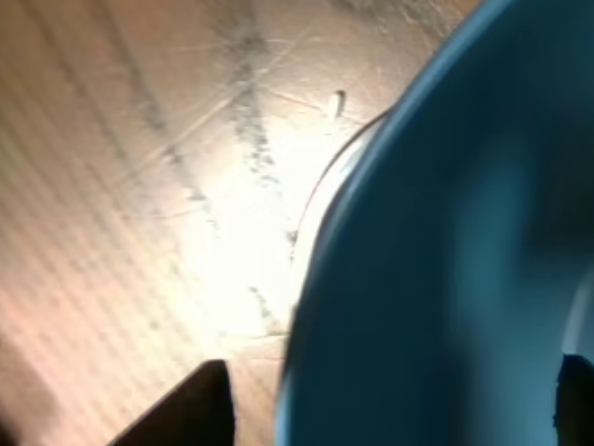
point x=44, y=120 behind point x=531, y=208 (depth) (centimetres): 5.1
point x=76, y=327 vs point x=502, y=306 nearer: point x=502, y=306
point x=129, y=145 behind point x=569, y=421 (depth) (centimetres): 5.9
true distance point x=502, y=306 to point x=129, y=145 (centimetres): 9.2
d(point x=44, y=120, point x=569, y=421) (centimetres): 13.3
